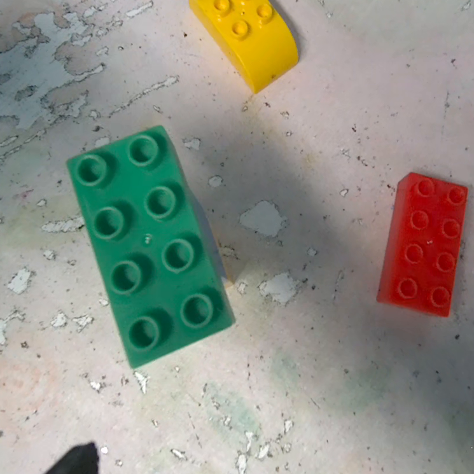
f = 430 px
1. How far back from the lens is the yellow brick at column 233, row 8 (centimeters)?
23.3 centimeters
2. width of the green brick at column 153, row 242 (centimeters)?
3.4 centimeters
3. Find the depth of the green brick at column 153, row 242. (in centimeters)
13.0 centimeters
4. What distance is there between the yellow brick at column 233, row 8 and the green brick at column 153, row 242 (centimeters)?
15.2 centimeters
